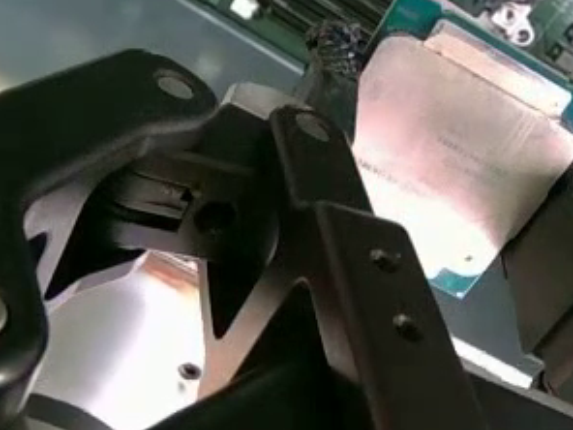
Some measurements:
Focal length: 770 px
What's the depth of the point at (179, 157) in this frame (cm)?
Roughly 10.2 cm

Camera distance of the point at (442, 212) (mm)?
Roughly 147 mm

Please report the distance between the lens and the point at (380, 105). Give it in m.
Roughly 0.137 m

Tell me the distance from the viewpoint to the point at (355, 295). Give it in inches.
Roughly 3.1 in

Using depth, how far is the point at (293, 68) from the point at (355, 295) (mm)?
Roughly 263 mm

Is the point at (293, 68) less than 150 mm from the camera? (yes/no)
No

